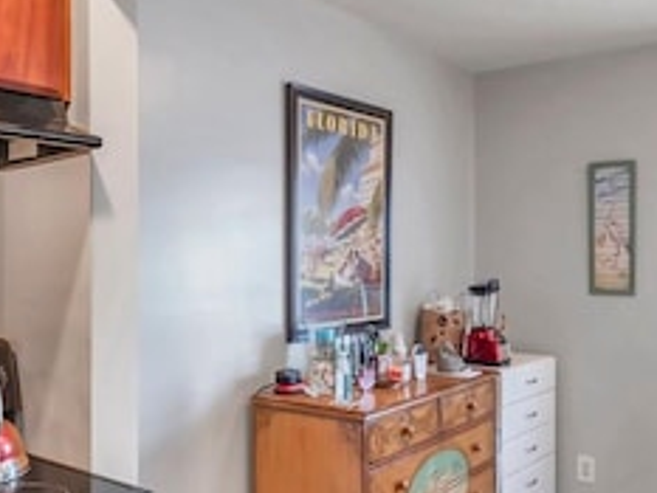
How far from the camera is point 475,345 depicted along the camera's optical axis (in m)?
3.44

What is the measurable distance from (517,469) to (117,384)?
2.17m

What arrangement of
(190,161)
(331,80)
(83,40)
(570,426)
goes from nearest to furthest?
(83,40) → (190,161) → (331,80) → (570,426)

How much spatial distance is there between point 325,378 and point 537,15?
1742 mm

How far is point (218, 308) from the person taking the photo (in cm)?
261

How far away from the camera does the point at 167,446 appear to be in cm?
242

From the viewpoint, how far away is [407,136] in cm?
360

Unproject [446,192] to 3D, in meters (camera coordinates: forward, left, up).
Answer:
(3.90, -0.62, 0.27)

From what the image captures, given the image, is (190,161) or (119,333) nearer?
(119,333)

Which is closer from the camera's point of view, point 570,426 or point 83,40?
point 83,40

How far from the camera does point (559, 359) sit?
3.82 meters

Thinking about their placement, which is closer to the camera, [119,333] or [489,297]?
[119,333]

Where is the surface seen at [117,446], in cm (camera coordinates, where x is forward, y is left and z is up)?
(183, 50, -48)

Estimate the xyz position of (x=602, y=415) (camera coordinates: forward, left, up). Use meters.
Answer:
(3.69, -1.35, -0.84)

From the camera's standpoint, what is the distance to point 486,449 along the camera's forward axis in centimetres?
309

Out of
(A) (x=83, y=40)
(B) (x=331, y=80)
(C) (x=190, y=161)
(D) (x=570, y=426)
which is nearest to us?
(A) (x=83, y=40)

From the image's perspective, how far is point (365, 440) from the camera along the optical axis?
2.39 m

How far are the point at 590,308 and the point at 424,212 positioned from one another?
96 centimetres

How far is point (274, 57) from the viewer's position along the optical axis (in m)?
2.86

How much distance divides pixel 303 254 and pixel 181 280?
604 millimetres

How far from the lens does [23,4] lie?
167 centimetres

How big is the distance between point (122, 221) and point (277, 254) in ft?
3.50

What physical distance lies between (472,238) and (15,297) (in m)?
2.66
